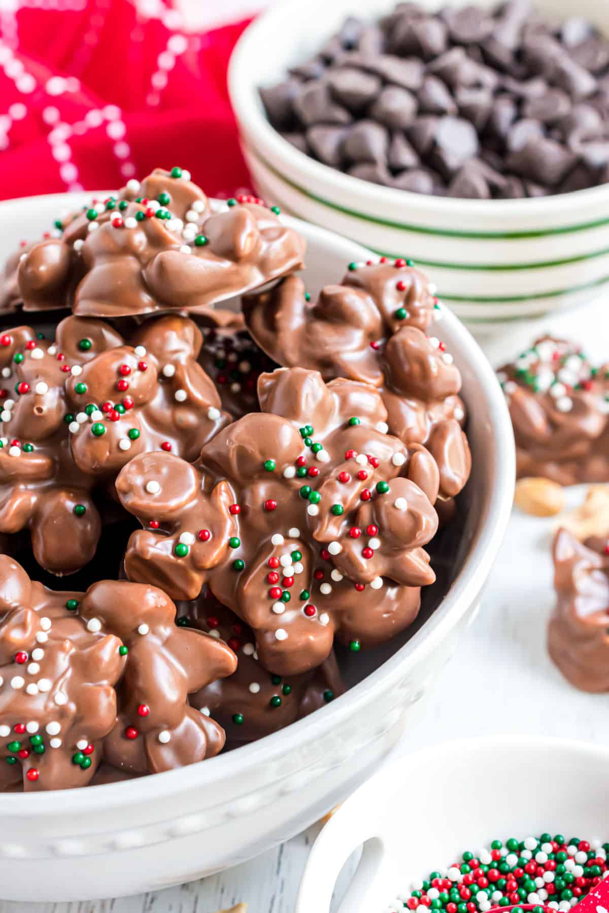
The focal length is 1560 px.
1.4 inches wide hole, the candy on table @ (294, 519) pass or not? no
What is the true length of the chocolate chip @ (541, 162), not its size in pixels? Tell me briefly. Roughly 0.6 inches at its longest.
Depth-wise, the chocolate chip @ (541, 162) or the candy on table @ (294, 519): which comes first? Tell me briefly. The candy on table.
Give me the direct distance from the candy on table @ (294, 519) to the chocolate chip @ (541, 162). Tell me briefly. Roughly 5.5 inches in a straight line.
